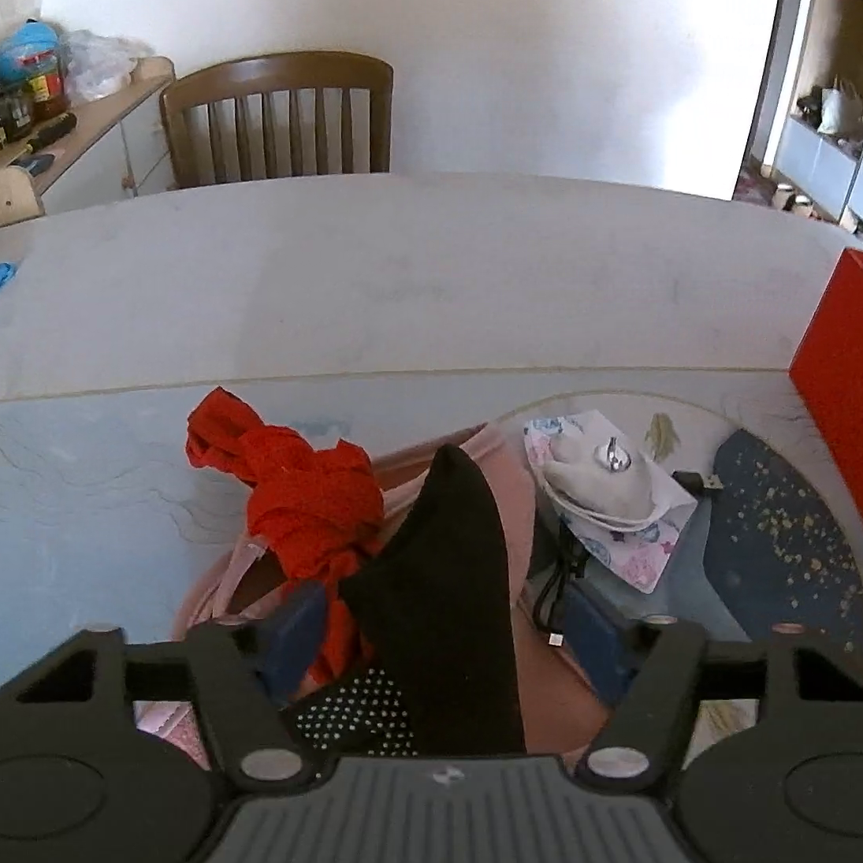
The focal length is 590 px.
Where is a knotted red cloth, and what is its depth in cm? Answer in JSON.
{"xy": [314, 506], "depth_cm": 19.1}
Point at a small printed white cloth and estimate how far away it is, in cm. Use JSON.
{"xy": [637, 559], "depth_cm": 26.5}
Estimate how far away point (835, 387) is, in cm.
31.1
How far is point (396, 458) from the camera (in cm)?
27.9
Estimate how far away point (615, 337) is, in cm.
38.6
